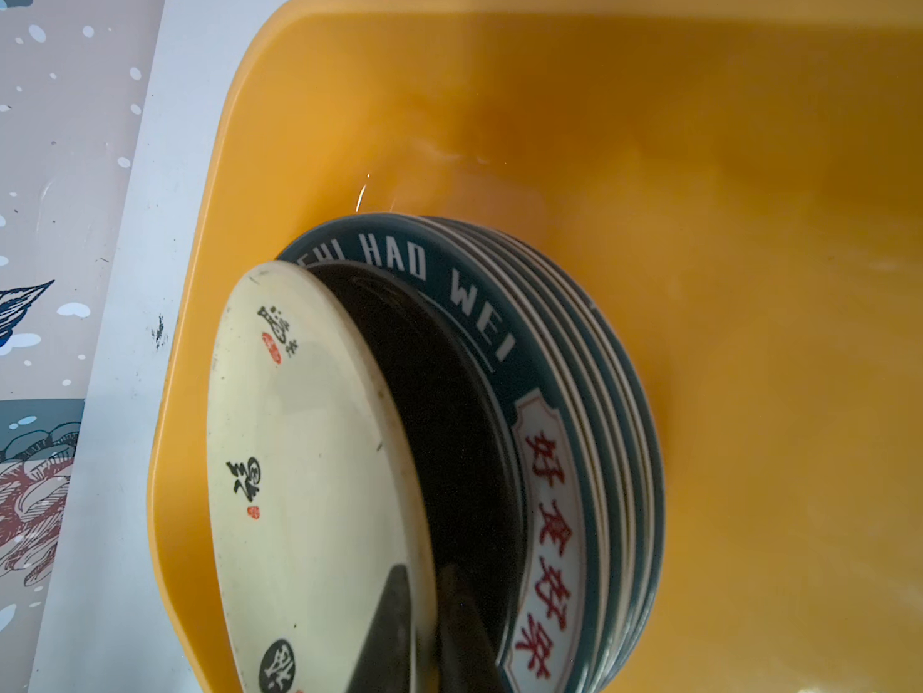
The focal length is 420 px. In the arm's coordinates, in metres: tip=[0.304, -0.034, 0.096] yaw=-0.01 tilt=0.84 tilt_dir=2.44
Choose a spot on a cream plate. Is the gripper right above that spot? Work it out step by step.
Cream plate: at (316, 497)
Where the gripper would land: (561, 496)
Offset right in the picture ≈ -0.064 m
Offset up in the picture ≈ 0.001 m
Picture right, in the arm's axes = (cos(yaw), sin(yaw)) = (cos(-0.01), sin(-0.01)) = (1.000, -0.010)
Picture up, in the arm's axes = (-sin(yaw), cos(yaw)) = (0.010, 1.000)
Move = offset right × picture right + offset up × picture up = -0.064 × (1.000, -0.010) + 0.001 × (0.010, 1.000) = (-0.064, 0.002) m
Target = tip + move = (0.304, -0.034) + (-0.064, 0.002) = (0.240, -0.032) m
Length of the move = √((-0.064)² + 0.002²) = 0.064 m
Lined up (within 0.02 m)? 0.064 ≥ 0.02, so no
